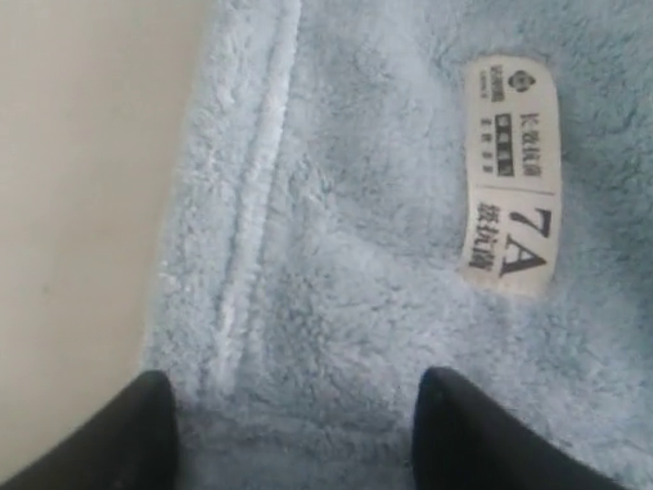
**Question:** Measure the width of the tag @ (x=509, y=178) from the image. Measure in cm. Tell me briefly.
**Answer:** Somewhere near 2.1cm.

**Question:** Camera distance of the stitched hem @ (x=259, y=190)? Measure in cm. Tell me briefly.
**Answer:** The depth is 13.8cm.

